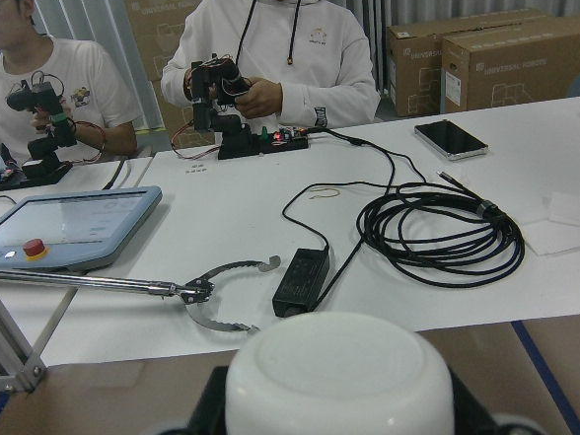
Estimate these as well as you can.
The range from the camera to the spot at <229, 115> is 98.5 cm.
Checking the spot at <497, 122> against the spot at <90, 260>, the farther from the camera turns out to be the spot at <497, 122>.
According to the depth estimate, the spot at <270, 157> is 96.7 cm from the camera.
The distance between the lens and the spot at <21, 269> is 66.2 cm.
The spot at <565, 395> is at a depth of 35.2 cm.
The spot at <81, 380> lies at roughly 43.3 cm from the camera.
